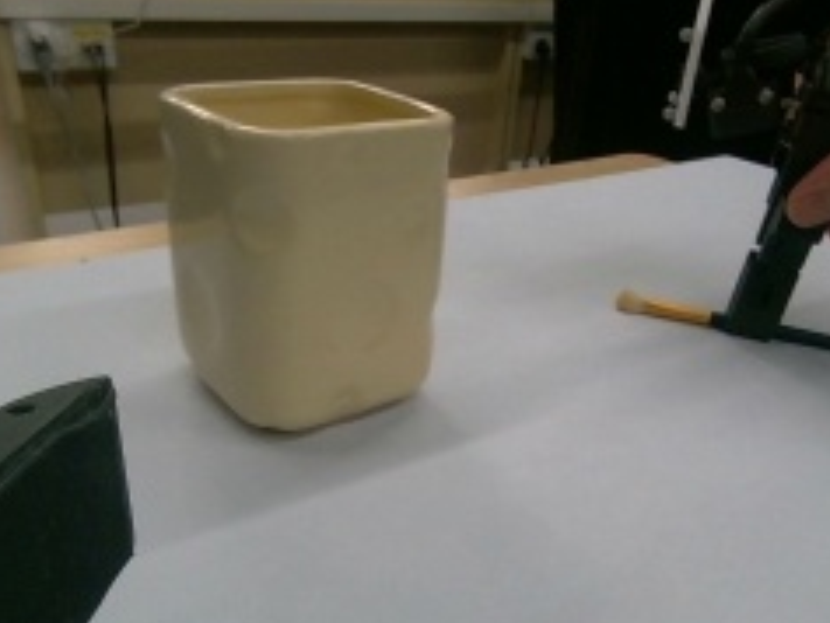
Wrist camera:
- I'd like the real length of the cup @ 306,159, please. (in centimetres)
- approximately 13.7 cm
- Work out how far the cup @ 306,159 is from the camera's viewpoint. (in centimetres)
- approximately 22.7 cm
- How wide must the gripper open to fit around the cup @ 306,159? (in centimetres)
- approximately 9.7 cm
